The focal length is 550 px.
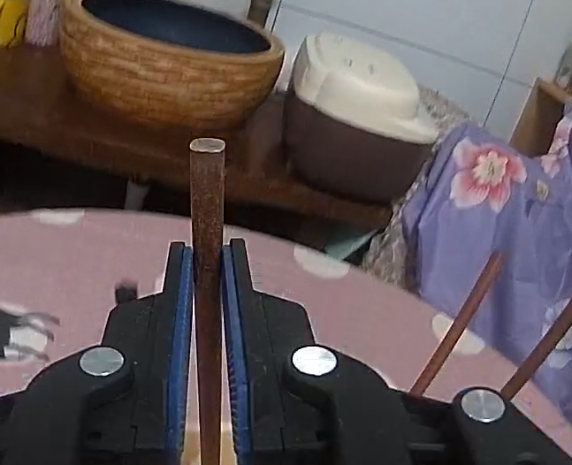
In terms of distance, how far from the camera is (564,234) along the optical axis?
0.938 m

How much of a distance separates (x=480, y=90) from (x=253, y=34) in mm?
630

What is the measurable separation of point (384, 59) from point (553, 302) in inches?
23.07

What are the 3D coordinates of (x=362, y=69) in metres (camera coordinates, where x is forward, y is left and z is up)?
(0.746, -0.112, 0.228)

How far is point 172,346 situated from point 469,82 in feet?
4.259

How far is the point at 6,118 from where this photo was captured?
691mm

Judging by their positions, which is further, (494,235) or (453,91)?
(453,91)

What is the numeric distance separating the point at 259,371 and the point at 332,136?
68.4cm

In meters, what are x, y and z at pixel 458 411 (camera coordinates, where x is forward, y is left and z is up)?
(0.075, -0.026, -0.027)

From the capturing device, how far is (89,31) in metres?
0.704

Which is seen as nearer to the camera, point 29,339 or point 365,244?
point 29,339

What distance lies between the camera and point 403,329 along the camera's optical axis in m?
0.594

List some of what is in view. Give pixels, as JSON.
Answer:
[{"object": "brown chopstick", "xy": [206, 198]}]

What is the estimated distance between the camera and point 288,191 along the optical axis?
79.9 centimetres

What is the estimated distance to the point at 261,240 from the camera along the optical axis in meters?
0.650

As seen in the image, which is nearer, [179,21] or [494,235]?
[494,235]

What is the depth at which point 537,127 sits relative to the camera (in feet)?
4.102

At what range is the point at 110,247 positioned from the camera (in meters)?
0.546
